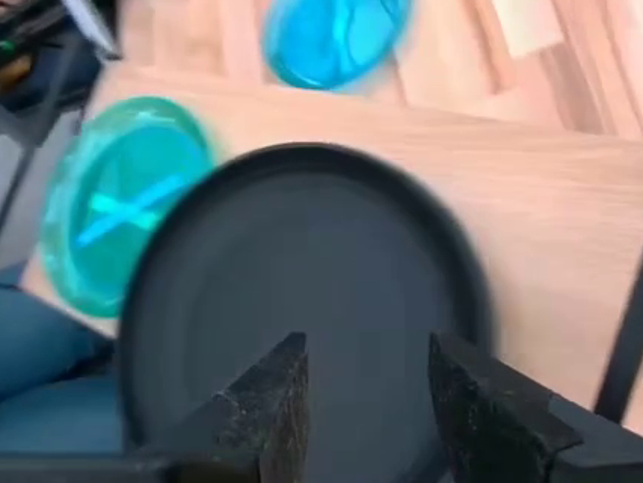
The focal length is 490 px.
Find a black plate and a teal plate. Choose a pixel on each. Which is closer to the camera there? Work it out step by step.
Black plate: at (310, 246), depth ≈ 26.6 cm
Teal plate: at (136, 162), depth ≈ 34.6 cm
Depths: 26.6 < 34.6
Answer: black plate
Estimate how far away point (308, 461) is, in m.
0.24
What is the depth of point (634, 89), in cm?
36.4
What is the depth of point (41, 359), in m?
0.76
